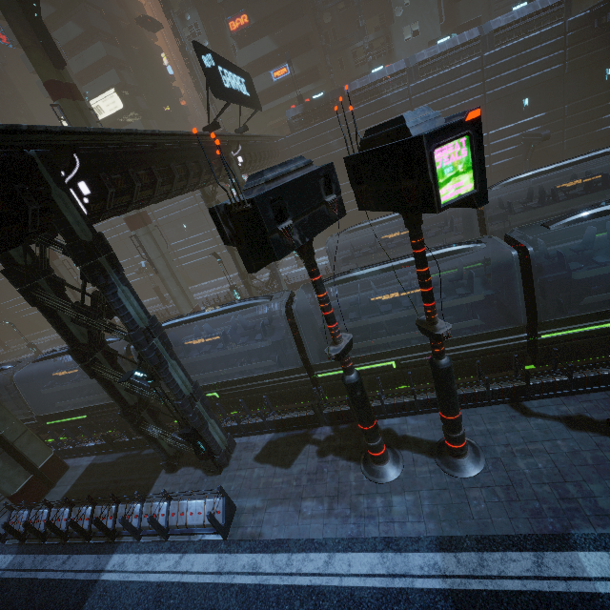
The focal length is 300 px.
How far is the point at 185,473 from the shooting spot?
12.8 m

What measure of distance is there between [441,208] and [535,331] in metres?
8.70

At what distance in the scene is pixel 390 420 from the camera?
1159 cm

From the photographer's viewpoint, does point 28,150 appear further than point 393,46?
No

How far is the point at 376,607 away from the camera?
7.19 metres

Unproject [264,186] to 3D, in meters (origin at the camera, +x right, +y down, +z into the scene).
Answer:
(-0.76, -2.22, 5.70)

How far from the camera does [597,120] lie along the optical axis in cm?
2647

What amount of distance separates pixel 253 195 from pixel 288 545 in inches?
383

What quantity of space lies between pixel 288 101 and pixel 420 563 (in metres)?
45.3

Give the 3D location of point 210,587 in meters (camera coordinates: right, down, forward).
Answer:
(-2.72, 8.10, 8.74)

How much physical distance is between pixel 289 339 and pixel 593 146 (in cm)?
3350

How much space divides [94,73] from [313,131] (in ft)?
114

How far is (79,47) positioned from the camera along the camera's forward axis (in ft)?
132

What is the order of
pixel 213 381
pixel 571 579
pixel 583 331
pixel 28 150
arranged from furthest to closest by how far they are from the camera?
pixel 213 381 > pixel 583 331 > pixel 28 150 > pixel 571 579

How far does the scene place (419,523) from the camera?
8367 mm

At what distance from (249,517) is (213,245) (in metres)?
32.1

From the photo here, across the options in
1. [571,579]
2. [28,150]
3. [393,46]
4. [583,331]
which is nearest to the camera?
[571,579]

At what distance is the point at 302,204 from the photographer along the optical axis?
6219 mm

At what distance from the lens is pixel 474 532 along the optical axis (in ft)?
25.6

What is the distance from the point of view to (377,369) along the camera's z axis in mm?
12445

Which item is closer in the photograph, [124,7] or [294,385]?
[294,385]

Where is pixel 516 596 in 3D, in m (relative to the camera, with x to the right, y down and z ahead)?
(4.57, 6.30, 6.60)

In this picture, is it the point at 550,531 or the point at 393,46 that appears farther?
the point at 393,46
